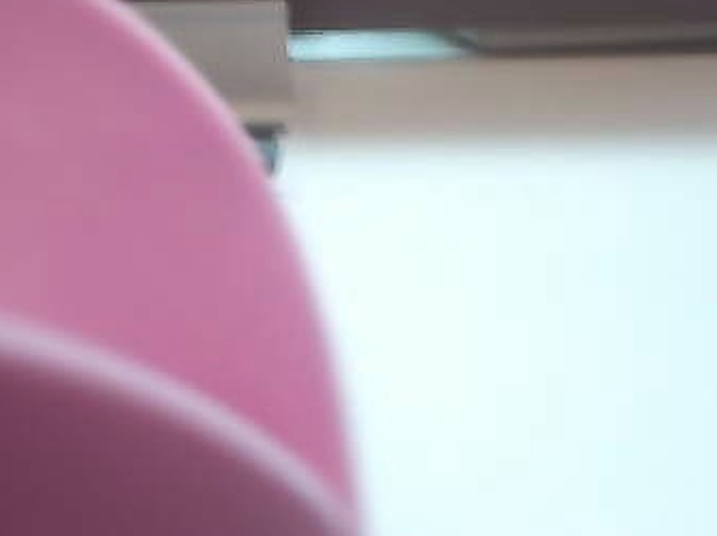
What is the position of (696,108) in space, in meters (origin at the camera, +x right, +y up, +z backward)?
(0.182, 0.086, -0.537)

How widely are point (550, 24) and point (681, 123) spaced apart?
0.356 ft

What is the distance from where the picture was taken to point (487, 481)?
0.317 metres

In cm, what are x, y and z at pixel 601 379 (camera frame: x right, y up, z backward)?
(8.6, -3.9, -35.5)

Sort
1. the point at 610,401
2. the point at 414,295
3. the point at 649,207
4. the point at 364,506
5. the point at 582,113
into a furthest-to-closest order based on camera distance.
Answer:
the point at 582,113
the point at 649,207
the point at 414,295
the point at 610,401
the point at 364,506

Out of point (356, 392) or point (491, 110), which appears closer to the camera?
point (356, 392)

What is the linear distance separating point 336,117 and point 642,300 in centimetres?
21.9

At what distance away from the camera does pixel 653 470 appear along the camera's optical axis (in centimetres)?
31.9

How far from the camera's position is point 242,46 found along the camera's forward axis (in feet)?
1.832

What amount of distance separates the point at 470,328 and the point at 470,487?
8.2 centimetres

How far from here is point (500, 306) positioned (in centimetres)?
39.2

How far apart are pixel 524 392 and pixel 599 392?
26mm

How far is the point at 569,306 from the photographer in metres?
0.391

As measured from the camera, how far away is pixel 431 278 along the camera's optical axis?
16.17 inches

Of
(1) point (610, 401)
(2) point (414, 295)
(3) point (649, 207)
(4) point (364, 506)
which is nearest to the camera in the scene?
(4) point (364, 506)

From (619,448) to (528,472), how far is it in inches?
1.26

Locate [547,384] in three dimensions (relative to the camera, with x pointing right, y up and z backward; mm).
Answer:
(67, -41, -353)

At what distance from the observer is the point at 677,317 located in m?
0.384

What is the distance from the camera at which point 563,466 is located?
321 millimetres

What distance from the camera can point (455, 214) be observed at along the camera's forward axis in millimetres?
454

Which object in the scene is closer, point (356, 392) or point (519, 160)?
point (356, 392)

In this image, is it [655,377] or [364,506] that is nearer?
[364,506]

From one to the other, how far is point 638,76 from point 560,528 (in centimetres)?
34.9
